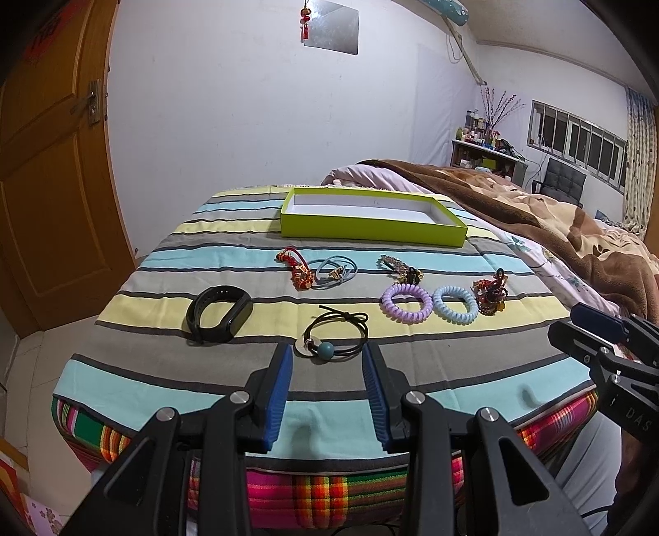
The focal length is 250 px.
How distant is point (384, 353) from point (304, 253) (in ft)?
0.555

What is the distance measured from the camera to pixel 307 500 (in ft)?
0.333

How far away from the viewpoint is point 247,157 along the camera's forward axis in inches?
47.44

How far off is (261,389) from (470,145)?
2711mm

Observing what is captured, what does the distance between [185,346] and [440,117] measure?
2.515 m

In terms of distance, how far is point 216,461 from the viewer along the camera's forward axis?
4.9cm

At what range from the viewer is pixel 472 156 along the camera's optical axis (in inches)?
81.13

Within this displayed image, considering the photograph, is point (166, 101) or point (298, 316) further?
point (166, 101)

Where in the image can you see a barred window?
(576, 136)

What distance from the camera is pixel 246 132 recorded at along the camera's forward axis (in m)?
1.122

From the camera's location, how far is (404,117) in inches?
62.43

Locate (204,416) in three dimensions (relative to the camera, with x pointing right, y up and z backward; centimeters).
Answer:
(-4.1, -4.5, -7.0)

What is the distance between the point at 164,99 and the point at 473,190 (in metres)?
1.427

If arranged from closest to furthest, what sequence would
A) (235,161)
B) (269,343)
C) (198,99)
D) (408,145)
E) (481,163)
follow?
(269,343) < (198,99) < (235,161) < (408,145) < (481,163)

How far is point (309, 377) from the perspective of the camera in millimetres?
170

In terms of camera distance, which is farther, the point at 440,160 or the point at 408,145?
the point at 440,160

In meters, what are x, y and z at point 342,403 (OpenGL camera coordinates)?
(0.011, -0.079, -0.153)

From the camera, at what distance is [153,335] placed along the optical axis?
0.186 meters
